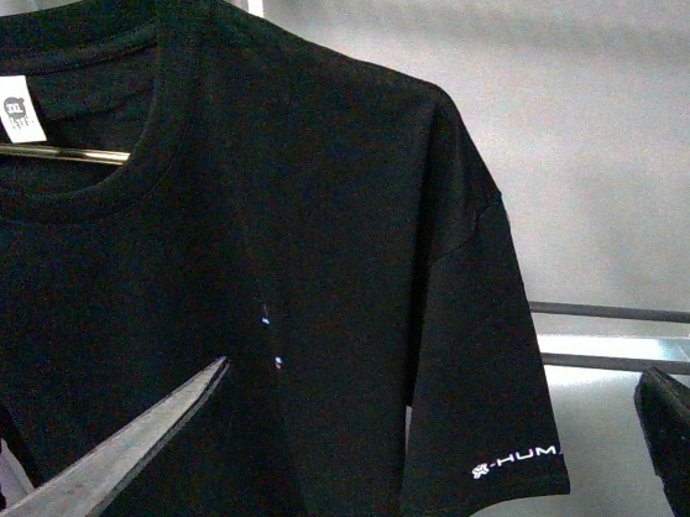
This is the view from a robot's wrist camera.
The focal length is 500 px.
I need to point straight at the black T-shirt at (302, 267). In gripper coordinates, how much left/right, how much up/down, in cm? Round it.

Move 6 cm left and 7 cm down.

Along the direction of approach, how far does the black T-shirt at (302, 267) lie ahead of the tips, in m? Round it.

Approximately 0.19 m.

